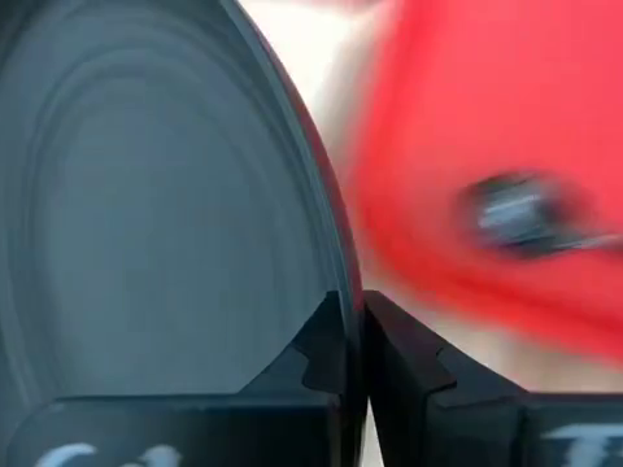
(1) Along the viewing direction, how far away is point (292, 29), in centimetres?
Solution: Maybe 26.4 cm.
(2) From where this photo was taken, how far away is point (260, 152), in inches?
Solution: It's 5.1 in away.
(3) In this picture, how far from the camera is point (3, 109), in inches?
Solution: That's 7.2 in.
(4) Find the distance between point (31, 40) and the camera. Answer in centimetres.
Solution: Looks like 17.0 cm.
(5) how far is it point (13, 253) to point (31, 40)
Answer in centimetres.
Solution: Around 9.1 cm.
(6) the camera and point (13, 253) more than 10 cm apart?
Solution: Yes
